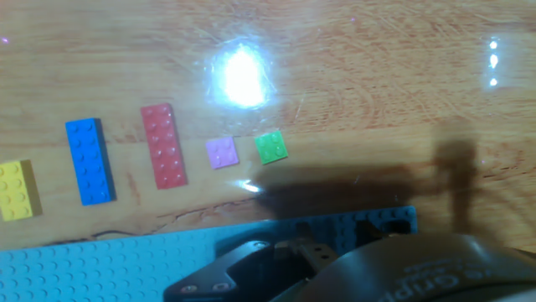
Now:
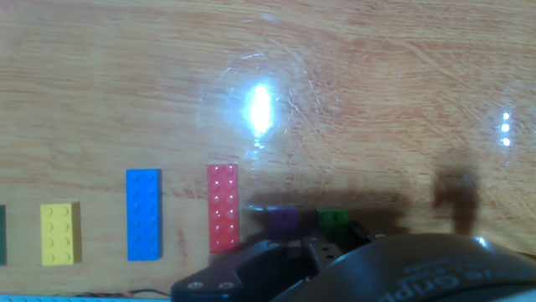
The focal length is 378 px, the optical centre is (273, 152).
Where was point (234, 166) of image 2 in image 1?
[167, 106]
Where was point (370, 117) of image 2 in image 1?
[292, 41]
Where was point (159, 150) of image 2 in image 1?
[95, 101]
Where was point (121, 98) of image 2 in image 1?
[50, 56]
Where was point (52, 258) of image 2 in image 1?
[12, 213]
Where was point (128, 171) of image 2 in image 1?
[67, 124]
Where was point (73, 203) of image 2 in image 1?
[22, 161]
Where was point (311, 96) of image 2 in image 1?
[232, 28]
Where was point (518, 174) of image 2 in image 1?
[440, 77]
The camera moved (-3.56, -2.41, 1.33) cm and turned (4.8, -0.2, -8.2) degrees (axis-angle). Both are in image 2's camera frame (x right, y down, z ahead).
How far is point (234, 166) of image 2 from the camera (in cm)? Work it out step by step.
Same point in image 1: (167, 106)
Lens distortion: small
Corrected for the turn = (167, 106) rotated by (-4.8, 0.2, 8.2) degrees = (175, 123)
Parallax in x = 175 − 234 = -59 px
Pixels from centre = 175 − 273 = -98 px
Depth = (focal length × move right − pixels from centre × move ahead) ÷ parallax = (378 × (-3.56) − (-98) × 1.33) ÷ (-59) = (-1345.68 − (-130.34)) ÷ (-59) = -1215.34 ÷ (-59) = 20.6 cm
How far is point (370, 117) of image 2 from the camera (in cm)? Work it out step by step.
Same point in image 1: (292, 41)
Lens distortion: small
Corrected for the turn = (292, 41) rotated by (-4.8, 0.2, 8.2) degrees = (306, 78)
Parallax in x = 306 − 370 = -64 px
Pixels from centre = 306 − 273 = 33 px
Depth = (focal length × move right − pixels from centre × move ahead) ÷ parallax = (378 × (-3.56) − 33 × 1.33) ÷ (-64) = (-1345.68 − 43.89) ÷ (-64) = -1389.57 ÷ (-64) = 21.7 cm
